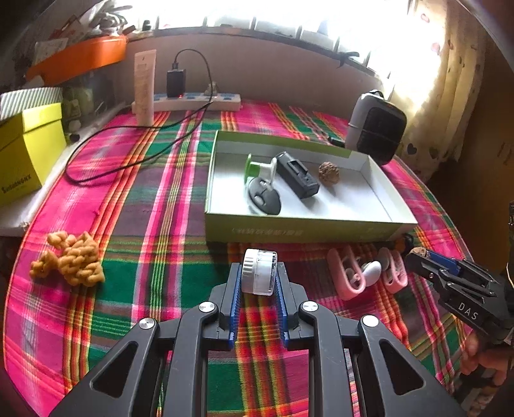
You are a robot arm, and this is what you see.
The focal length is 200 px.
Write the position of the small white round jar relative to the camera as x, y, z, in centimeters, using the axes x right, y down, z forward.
(0.1, 3.0, 10.6)

